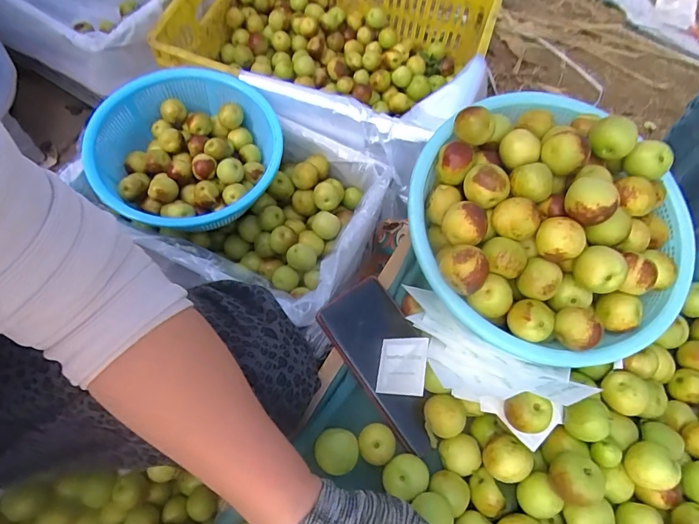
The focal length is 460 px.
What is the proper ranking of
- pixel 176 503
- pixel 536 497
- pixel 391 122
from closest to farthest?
1. pixel 536 497
2. pixel 176 503
3. pixel 391 122

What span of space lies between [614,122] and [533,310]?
18.6 cm

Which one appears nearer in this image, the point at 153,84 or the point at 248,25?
the point at 153,84

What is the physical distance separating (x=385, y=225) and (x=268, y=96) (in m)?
0.269

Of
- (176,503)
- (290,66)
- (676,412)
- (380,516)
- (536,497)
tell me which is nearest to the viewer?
(380,516)

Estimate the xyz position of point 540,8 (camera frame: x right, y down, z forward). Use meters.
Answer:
(0.530, -0.703, 1.269)

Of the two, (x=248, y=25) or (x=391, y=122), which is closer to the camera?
(x=391, y=122)

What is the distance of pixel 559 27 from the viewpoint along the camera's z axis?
1.200 m

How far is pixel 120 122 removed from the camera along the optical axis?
0.687 metres

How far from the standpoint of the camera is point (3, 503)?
511mm

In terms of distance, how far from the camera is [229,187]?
25.66 inches

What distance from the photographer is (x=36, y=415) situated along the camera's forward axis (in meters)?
0.372

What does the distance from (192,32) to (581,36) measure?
0.997 m

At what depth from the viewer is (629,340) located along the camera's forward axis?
401 millimetres

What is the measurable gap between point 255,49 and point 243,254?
420 mm

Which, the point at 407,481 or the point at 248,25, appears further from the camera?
the point at 248,25

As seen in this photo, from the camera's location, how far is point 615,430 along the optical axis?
1.270 feet

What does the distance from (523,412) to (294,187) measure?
480mm

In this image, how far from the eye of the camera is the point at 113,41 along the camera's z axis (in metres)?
0.762

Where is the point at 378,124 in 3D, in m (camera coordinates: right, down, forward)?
(0.042, -0.204, 0.680)

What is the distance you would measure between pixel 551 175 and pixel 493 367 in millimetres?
177

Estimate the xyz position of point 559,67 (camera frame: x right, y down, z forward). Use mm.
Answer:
(494, -456, 1074)

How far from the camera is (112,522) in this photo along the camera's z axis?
539mm
